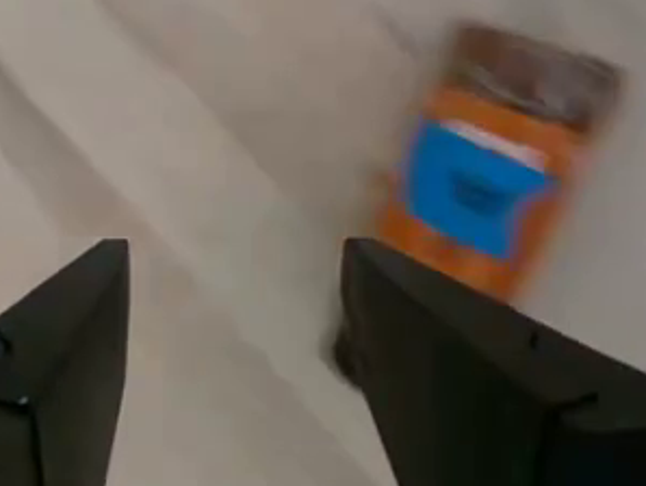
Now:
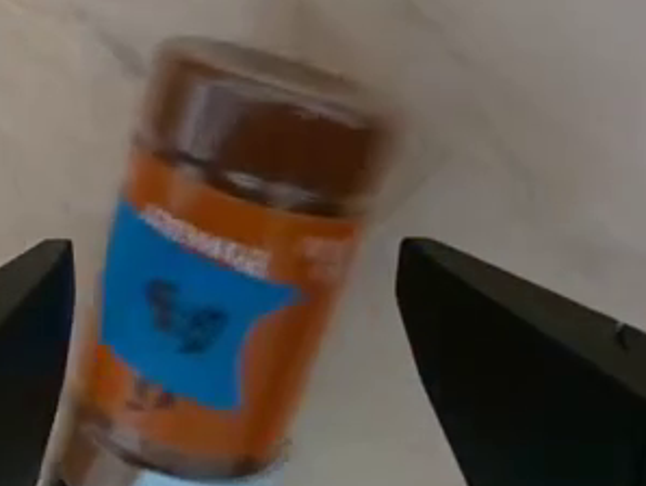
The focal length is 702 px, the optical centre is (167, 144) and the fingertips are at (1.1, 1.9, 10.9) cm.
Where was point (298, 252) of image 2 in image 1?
[558, 154]
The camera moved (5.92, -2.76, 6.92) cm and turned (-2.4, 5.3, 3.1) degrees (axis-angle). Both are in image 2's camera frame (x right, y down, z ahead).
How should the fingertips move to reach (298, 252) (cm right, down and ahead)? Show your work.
Match in image 1: (558, 154)
Lens distortion: small
With the camera's turn undone = (558, 154) rotated by (2.4, -5.3, -3.1) degrees = (476, 106)
Parallax in x = 476 - 298 = 178 px
Pixels from centre = 476 - 167 = 309 px
Depth = (focal length * move right - pixels from centre * move ahead) / parallax = (702 * 5.92 - 309 * 6.92) / 178 = (4155.84 - 2138.28) / 178 = 2017.56 / 178 = 11.3 cm
Right of the camera = (x - centre x) * depth / focal length = (298 - 167) * 11.3 / 702 = 2.1 cm
Down from the camera = (y - centre y) * depth / focal length = (252 - 144) * 11.3 / 702 = 1.7 cm
From the fingertips = (right, down, depth) - fingertips = (2.1, 1.7, 11.3) - (1.1, 1.9, 10.9) = (1.0, -0.2, 0.4) cm
Is that point where the fingertips would close? yes
